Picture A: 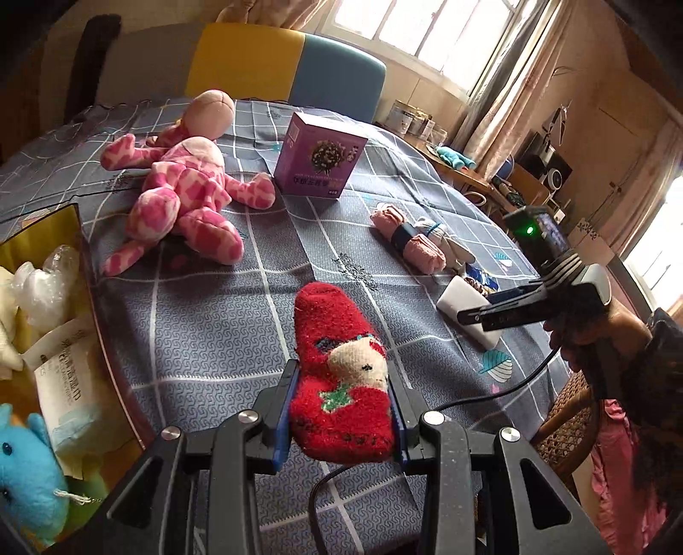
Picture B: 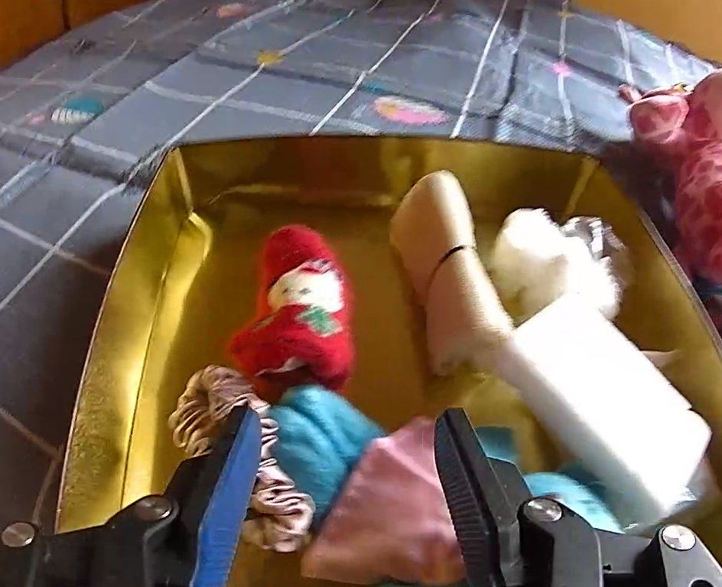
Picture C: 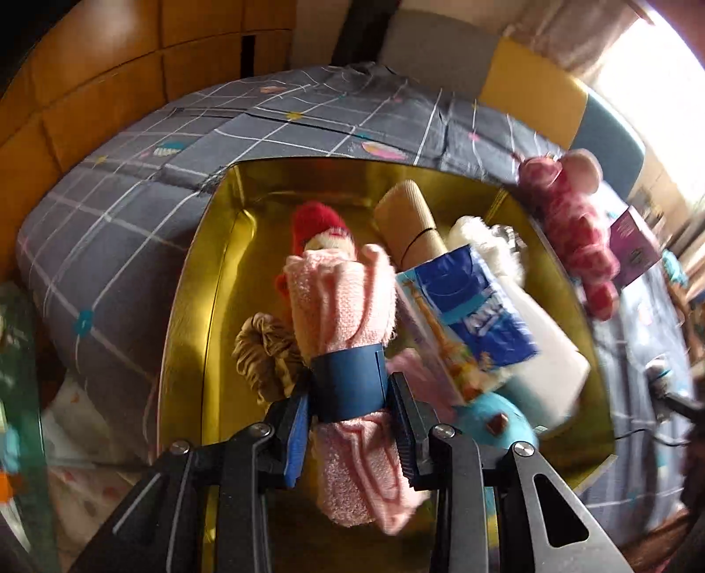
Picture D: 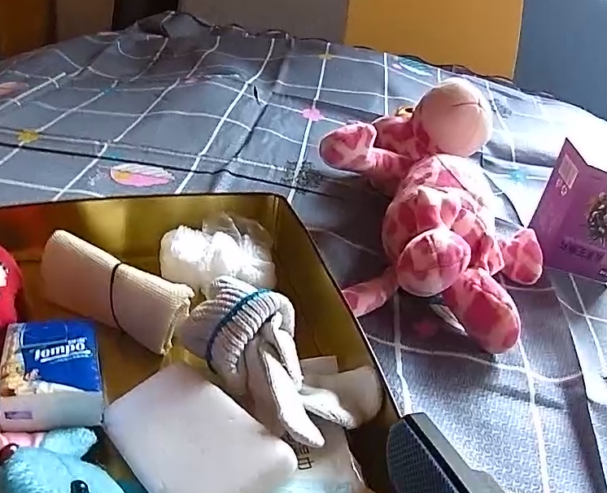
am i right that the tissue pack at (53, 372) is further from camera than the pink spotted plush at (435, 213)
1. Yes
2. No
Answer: 2
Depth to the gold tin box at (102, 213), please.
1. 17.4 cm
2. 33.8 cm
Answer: 2
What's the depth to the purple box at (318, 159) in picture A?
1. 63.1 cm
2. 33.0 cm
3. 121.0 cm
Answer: 2
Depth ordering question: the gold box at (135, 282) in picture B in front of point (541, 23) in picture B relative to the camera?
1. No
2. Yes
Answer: 2
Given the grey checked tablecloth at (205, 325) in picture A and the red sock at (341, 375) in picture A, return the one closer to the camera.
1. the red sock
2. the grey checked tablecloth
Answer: 1
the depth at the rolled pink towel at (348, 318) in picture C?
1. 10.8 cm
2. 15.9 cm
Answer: 1
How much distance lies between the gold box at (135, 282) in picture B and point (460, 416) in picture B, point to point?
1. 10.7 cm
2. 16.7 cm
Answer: 2
